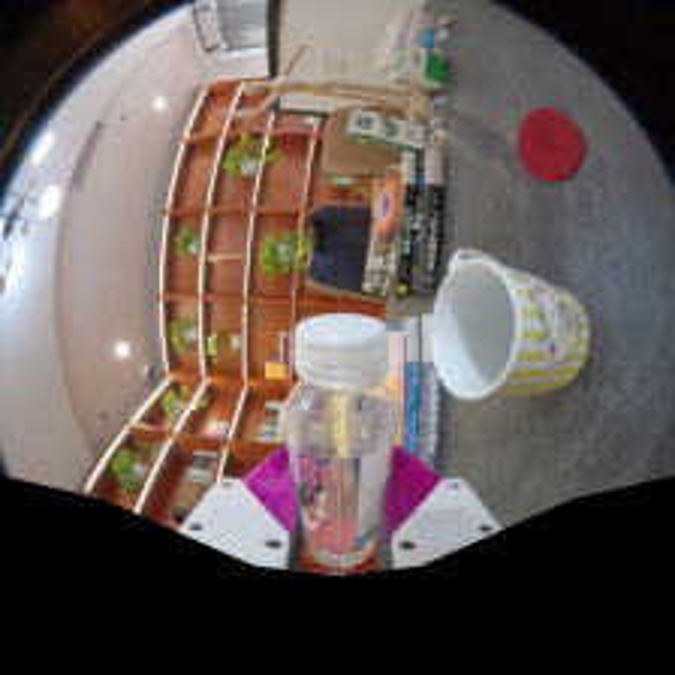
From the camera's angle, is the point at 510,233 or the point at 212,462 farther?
the point at 212,462

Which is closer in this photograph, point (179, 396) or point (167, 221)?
point (167, 221)

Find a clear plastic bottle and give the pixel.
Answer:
(339,438)

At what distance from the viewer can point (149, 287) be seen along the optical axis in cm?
203.8

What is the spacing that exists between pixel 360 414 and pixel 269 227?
2.43 m

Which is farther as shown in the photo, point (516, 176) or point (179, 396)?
point (179, 396)

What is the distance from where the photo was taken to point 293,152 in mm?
2004

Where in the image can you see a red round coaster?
(546, 137)

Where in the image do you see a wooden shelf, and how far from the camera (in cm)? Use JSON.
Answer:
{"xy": [227, 242], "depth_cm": 216.7}

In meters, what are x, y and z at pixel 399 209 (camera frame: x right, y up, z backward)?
(0.088, 0.186, -0.349)

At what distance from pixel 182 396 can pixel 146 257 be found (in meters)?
1.37

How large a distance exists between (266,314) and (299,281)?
1.478 feet

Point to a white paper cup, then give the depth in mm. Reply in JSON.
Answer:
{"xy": [504, 326], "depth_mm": 159}

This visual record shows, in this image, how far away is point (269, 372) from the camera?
250.9 centimetres

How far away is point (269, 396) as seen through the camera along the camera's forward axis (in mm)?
2610

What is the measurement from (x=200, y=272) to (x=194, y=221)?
0.56m

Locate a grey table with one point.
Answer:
(558, 227)

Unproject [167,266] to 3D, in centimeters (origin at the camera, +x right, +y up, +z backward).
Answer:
(-167.8, 67.7, -210.3)

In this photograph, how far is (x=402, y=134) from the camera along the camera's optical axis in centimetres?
33.3

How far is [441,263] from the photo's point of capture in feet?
1.06

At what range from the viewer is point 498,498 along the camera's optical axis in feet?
0.57

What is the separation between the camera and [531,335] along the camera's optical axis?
0.323ft
